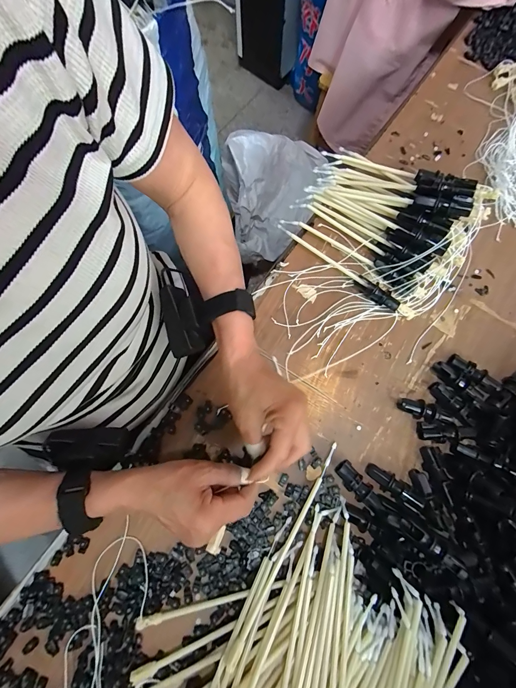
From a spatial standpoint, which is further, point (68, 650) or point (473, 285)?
point (473, 285)

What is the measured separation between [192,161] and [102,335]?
0.183 meters

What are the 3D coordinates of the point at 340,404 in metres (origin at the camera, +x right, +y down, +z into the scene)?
(0.108, 0.079, 0.406)

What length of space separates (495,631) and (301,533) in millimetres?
196

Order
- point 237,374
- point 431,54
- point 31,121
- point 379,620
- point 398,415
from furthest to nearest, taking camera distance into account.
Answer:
point 431,54
point 398,415
point 379,620
point 237,374
point 31,121

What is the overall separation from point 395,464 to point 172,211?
1.302ft

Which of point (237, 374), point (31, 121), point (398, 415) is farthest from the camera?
point (398, 415)

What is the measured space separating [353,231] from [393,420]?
26.5 cm

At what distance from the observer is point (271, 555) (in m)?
0.355

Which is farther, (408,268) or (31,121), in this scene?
(408,268)

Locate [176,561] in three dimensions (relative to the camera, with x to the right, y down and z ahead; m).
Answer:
(-0.092, 0.246, 0.352)

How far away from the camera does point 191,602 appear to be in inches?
13.44

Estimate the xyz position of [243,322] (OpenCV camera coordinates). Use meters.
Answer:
(-0.014, -0.021, 0.299)

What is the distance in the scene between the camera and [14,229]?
16.5 centimetres

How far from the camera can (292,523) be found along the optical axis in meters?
0.367

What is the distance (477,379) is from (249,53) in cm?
156.8

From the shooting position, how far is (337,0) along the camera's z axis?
2.326 feet

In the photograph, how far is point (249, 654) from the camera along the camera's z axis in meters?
0.318

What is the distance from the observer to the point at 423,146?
0.499 m

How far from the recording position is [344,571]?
0.330 m

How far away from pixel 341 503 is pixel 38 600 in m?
0.348

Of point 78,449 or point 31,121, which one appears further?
point 78,449

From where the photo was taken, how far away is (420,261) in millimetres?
404
